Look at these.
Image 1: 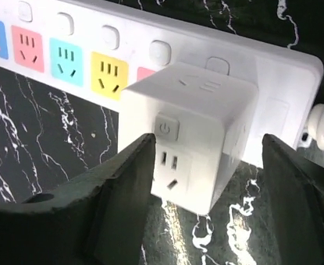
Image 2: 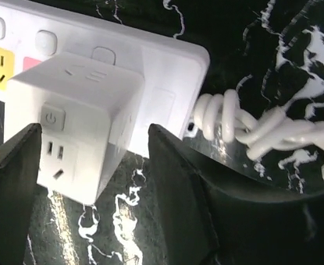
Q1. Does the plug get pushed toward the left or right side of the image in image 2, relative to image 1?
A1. left

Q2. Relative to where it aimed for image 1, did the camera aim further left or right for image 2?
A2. right

